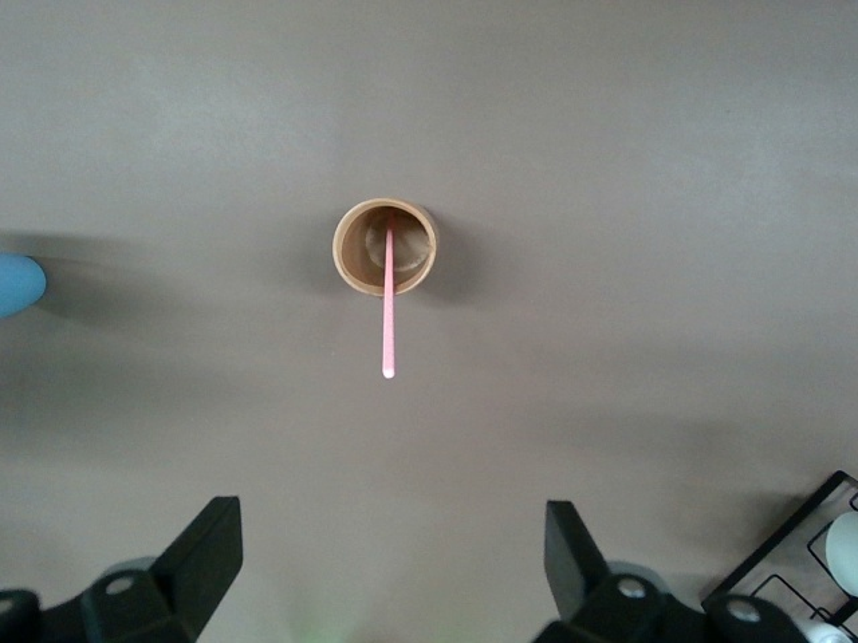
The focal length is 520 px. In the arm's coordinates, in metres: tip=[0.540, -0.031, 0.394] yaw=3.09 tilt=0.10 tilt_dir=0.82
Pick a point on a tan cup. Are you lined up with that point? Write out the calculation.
Tan cup: pixel (358, 251)
Spot straight below the gripper: (441, 309)
Gap right in the picture ≈ -0.076 m
Gap up in the picture ≈ 0.065 m
Picture right, in the arm's axes = (cos(yaw), sin(yaw)) = (cos(3.09), sin(3.09)) = (-0.999, 0.052)
Picture up, in the arm's axes = (-sin(yaw), cos(yaw)) = (-0.052, -0.999)
Move = gap right × picture right + gap up × picture up = -0.076 × (-0.999, 0.052) + 0.065 × (-0.052, -0.999) = (0.073, -0.069) m
Goal = tip + move = (0.540, -0.031) + (0.073, -0.069) = (0.613, -0.100) m
Length of the move = √(0.073² + (-0.069)²) = 0.100 m
Lined up (within 0.02 m)? 0.100 ≥ 0.02, so no
